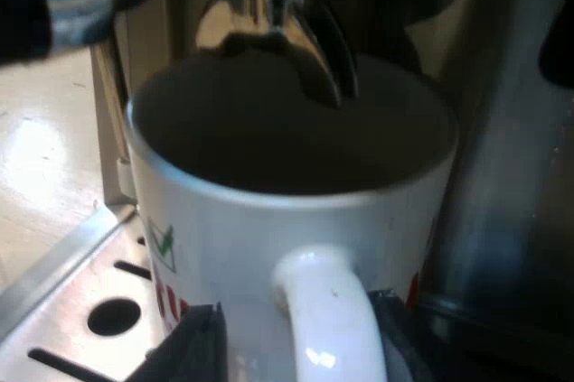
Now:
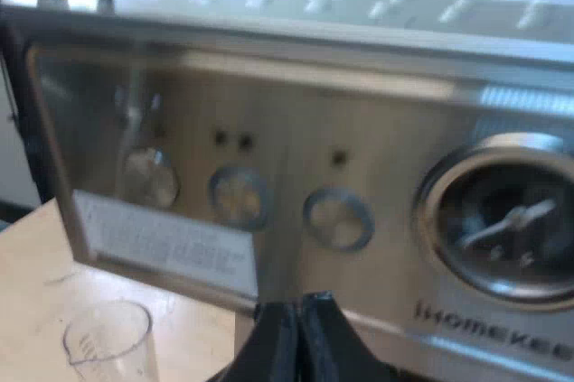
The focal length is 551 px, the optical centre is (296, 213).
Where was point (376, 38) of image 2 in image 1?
out of view
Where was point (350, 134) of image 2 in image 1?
out of view
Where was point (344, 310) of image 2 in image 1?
out of view
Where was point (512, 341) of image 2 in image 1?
out of view
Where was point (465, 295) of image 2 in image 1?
out of view
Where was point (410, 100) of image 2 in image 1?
out of view
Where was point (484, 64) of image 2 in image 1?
out of view
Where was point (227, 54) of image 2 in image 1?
out of view
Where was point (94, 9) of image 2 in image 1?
out of view
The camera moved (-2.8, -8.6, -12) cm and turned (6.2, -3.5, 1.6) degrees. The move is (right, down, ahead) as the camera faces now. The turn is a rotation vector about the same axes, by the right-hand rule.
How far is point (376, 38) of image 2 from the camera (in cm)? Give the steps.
Same point in image 1: out of view, so can't triangulate
Estimated depth: about 12.3 cm
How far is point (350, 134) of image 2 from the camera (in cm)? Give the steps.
Same point in image 1: out of view, so can't triangulate
Estimated depth: about 13.4 cm
